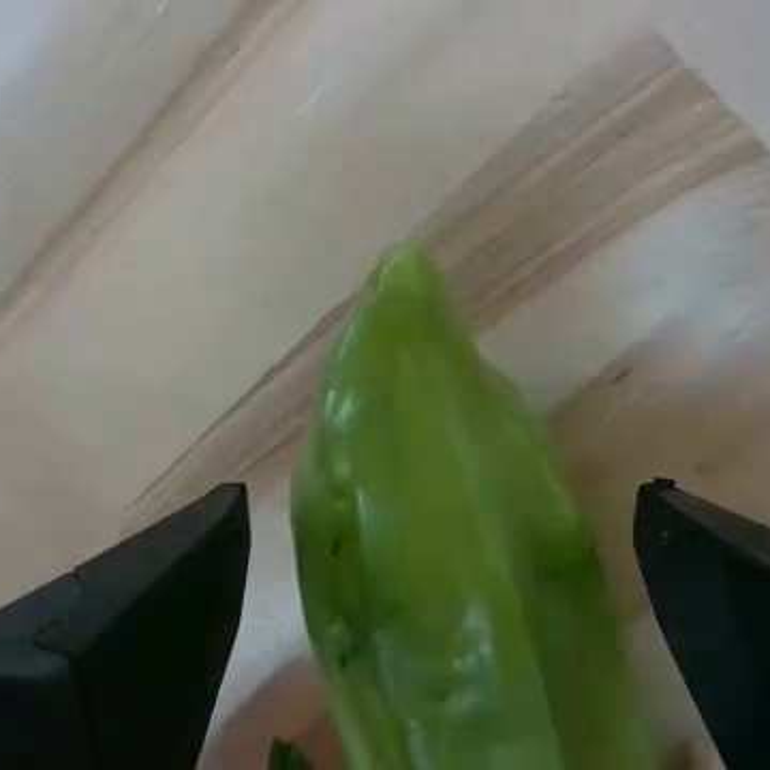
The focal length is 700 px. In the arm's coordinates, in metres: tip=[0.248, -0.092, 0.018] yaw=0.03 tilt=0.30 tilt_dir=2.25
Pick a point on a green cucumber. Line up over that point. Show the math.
Green cucumber: pixel (428, 578)
Where the gripper would land: (446, 512)
Gap right in the image ~ -0.001 m
Gap up in the image ~ -0.004 m
Image right, in the arm's axes = (cos(yaw), sin(yaw)) = (cos(0.03), sin(0.03)) = (1.000, 0.030)
Image up, in the arm's axes = (-sin(yaw), cos(yaw)) = (-0.030, 1.000)
Move = gap right * image right + gap up * image up = -0.001 * (1.000, 0.030) + (-0.004) * (-0.030, 1.000) = (-0.001, -0.004) m
Goal = tip + move = (0.248, -0.092) + (-0.001, -0.004) = (0.247, -0.096) m
Distance to move = sqrt((-0.001)**2 + (-0.004)**2) = 0.004 m
Lined up to begin with (within 0.02 m)? 0.004 < 0.02, so yes
